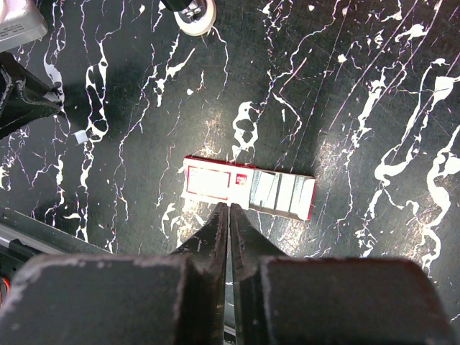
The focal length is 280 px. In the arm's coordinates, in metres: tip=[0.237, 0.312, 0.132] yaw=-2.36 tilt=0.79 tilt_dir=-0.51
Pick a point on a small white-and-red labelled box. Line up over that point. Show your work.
Small white-and-red labelled box: pixel (282, 194)
Going straight down, the gripper lands at: (264, 183)
Error right in the image ≈ 0.015 m
Error up in the image ≈ -0.011 m
Image right, in the arm's axes = (cos(yaw), sin(yaw)) = (cos(-2.36), sin(-2.36)) = (-0.710, -0.704)
Image up, in the arm's axes = (-sin(yaw), cos(yaw)) = (0.704, -0.710)
Move = error right * image right + error up * image up = 0.015 * (-0.710, -0.704) + (-0.011) * (0.704, -0.710) = (-0.018, -0.003) m
New position = tip + move = (0.237, 0.312) + (-0.018, -0.003) = (0.219, 0.309) m
Distance to move = sqrt((-0.018)^2 + (-0.003)^2) = 0.018 m
Already lined up (within 0.02 m)? 0.018 < 0.02, so yes
